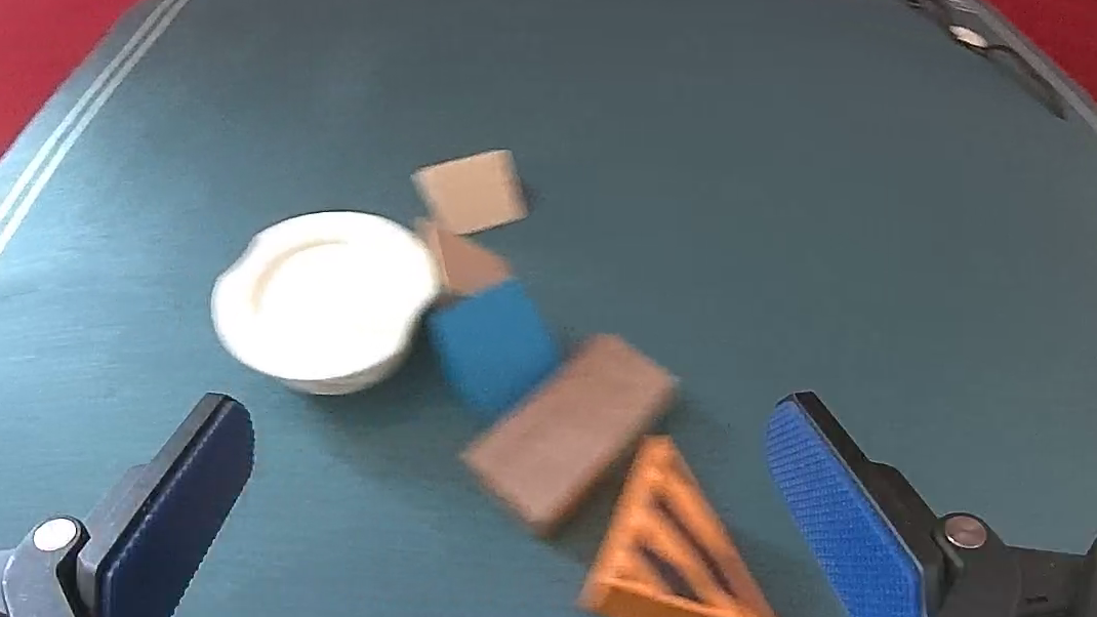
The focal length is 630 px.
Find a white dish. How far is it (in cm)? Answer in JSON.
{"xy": [327, 300], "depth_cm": 18.6}
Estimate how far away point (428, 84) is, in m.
0.316
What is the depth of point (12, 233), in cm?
22.6
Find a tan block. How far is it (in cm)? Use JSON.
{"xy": [573, 444], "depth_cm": 15.9}
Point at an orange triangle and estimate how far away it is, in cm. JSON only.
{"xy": [676, 562], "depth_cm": 12.0}
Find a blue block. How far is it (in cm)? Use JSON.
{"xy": [496, 346], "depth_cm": 17.9}
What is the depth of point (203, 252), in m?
0.224
